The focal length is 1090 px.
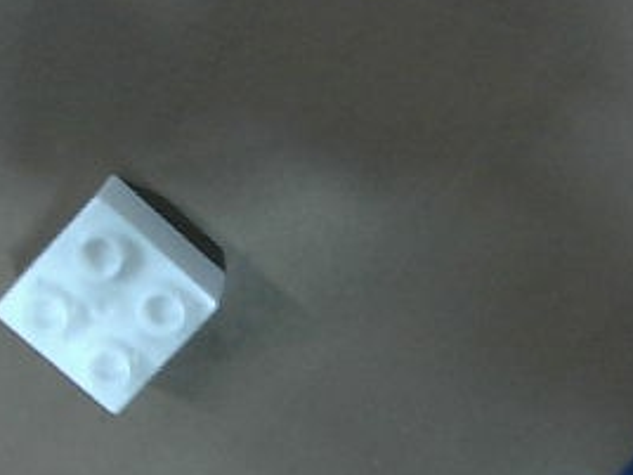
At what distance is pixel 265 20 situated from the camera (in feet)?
0.725

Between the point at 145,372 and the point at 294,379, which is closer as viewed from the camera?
the point at 145,372

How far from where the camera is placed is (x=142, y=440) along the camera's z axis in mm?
248

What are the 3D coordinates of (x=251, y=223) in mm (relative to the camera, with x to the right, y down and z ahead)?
(-14, -3, 233)

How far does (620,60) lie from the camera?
0.223 meters

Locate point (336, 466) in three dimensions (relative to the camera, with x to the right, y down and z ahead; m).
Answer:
(0.005, 0.052, 0.250)

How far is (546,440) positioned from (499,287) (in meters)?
0.038

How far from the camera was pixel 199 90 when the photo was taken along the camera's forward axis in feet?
0.738

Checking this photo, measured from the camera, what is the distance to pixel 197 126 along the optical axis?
0.227 metres

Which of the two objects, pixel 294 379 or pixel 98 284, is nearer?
pixel 98 284

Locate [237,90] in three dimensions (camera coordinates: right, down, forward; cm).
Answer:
(-1.6, -3.0, 22.5)

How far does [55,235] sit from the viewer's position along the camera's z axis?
9.20 inches

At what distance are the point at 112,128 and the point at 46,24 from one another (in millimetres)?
25

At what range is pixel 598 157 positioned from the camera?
0.229m

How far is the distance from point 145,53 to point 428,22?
0.058 metres

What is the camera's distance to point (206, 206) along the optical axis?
0.761 ft

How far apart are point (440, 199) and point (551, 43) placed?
40mm

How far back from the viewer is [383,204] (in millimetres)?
232
